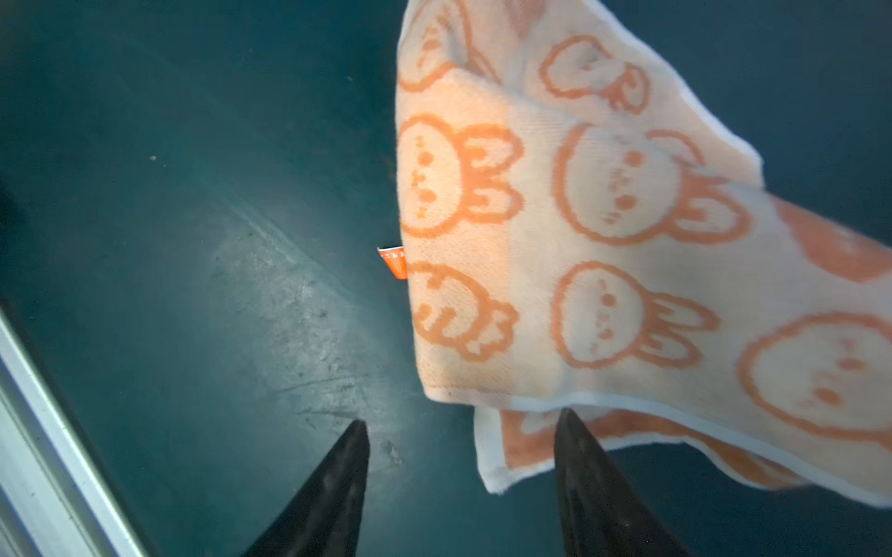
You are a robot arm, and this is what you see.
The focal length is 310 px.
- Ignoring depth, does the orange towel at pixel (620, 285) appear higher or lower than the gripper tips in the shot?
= Higher
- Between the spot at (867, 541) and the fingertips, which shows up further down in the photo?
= The spot at (867, 541)
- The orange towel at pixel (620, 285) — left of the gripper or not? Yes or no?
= No
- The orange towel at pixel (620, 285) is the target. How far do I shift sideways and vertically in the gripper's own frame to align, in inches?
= right: 2.9 and up: 0.9
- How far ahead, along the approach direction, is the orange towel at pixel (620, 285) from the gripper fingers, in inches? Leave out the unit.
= 1.9
